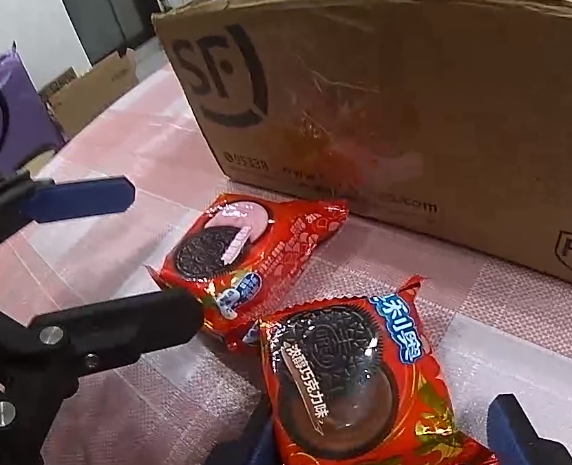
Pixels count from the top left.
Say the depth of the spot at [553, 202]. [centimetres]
10.5 cm.
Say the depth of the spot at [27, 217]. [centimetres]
18.7 cm.
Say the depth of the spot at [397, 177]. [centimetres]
14.3 cm.
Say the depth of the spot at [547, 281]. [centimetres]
12.6 cm.
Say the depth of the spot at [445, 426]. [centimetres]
9.3 cm.
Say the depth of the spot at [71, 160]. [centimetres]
36.6 cm.
